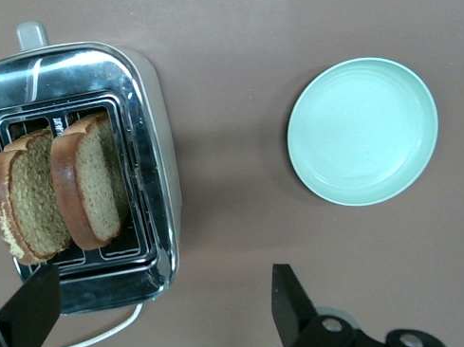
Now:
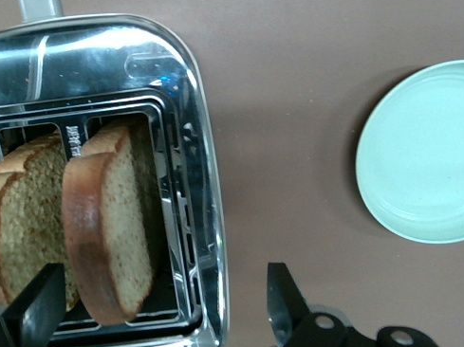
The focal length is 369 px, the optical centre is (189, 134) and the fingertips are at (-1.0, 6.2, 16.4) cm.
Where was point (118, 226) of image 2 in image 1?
[89, 180]
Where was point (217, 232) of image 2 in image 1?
[162, 186]
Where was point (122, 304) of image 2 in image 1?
[94, 232]
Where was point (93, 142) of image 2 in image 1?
[71, 127]
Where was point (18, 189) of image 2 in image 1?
[23, 160]
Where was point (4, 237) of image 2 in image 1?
[15, 189]
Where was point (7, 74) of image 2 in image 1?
[12, 86]
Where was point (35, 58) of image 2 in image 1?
[30, 74]
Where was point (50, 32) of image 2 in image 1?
[39, 57]
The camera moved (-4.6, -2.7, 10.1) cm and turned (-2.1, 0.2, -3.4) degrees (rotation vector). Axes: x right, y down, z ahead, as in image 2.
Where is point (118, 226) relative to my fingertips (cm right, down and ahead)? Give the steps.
Same point in image 1: (89, 180)
Lens distortion: small
With the camera's turn undone = (89, 180) rotated by (2.1, -0.2, 3.4) degrees = (86, 160)
Shift in y = 160 − 226 = -66 px
Pixels from centre = 160 − 134 = 26 px
Depth = (focal length × move down − pixels from centre × move ahead) ÷ shift = (369 × (-2.7) − 26 × 10.1) ÷ (-66) = (-996.3 − 262.6) ÷ (-66) = -1258.9 ÷ (-66) = 19.1 cm
Right of the camera = (x − centre x) × depth ÷ focal length = (118 − 189) × 19.1 ÷ 369 = -3.7 cm
Down from the camera = (y − centre y) × depth ÷ focal length = (226 − 134) × 19.1 ÷ 369 = 4.8 cm
Offset = (right, down, depth) − fingertips = (-3.7, 4.8, 19.1) − (-1.0, 6.2, 16.4) = (-2.7, -1.4, 2.7) cm
Is that point where the fingertips would close? no
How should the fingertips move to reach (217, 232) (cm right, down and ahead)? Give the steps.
Same point in image 1: (162, 186)
Lens distortion: small
With the camera's turn undone = (162, 186) rotated by (2.1, -0.2, 3.4) degrees = (158, 171)
Shift in y = 171 − 232 = -61 px
Pixels from centre = 171 − 134 = 37 px
Depth = (focal length × move down − pixels from centre × move ahead) ÷ shift = (369 × (-2.7) − 37 × 10.1) ÷ (-61) = (-996.3 − 373.7) ÷ (-61) = -1370 ÷ (-61) = 22.5 cm
Right of the camera = (x − centre x) × depth ÷ focal length = (217 − 189) × 22.5 ÷ 369 = 1.7 cm
Down from the camera = (y − centre y) × depth ÷ focal length = (232 − 134) × 22.5 ÷ 369 = 6.0 cm
Offset = (right, down, depth) − fingertips = (1.7, 6.0, 22.5) − (-1.0, 6.2, 16.4) = (2.7, -0.2, 6.1) cm
Is that point where the fingertips would close? no
